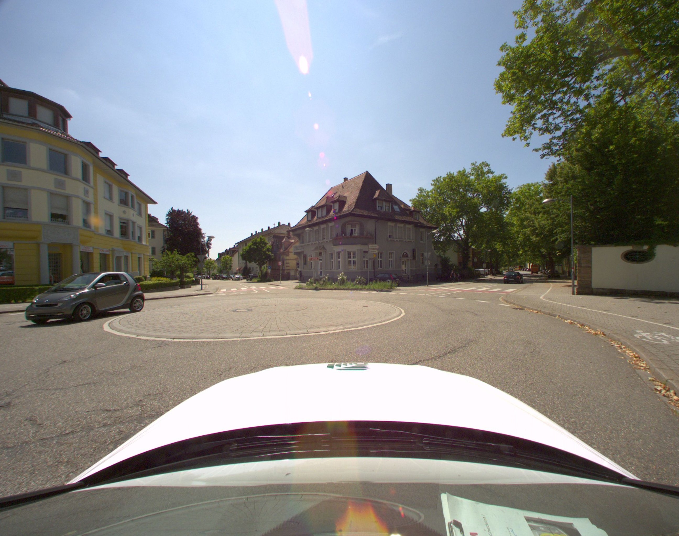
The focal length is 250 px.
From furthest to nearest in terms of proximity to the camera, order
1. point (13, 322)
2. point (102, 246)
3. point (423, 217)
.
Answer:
point (423, 217), point (102, 246), point (13, 322)

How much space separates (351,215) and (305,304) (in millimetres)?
19368

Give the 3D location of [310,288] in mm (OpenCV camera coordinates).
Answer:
(-3045, 1988, 22804)

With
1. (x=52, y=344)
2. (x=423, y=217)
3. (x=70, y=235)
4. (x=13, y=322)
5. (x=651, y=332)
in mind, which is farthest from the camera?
(x=423, y=217)

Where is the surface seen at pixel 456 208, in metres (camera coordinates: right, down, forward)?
(16.88, -8.49, 38.02)

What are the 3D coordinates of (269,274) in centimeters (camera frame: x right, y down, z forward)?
(-1643, 181, 5604)

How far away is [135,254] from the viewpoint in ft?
102

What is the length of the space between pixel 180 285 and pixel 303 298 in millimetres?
21595

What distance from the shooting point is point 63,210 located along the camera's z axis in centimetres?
1822

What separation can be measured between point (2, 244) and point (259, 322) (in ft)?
71.6

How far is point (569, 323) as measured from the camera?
7163mm

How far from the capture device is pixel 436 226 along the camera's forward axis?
46.7m

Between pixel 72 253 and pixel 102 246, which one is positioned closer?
pixel 72 253

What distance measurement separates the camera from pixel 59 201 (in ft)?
59.1

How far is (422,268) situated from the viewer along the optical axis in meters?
39.9

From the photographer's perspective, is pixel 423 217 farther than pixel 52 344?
Yes

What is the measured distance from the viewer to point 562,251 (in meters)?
24.8

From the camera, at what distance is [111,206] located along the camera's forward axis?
83.0ft

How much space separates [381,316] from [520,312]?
17.4 feet

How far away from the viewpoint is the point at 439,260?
4265 cm

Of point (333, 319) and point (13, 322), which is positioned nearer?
point (333, 319)

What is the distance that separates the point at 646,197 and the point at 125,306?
24123mm

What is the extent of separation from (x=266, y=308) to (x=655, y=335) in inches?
434
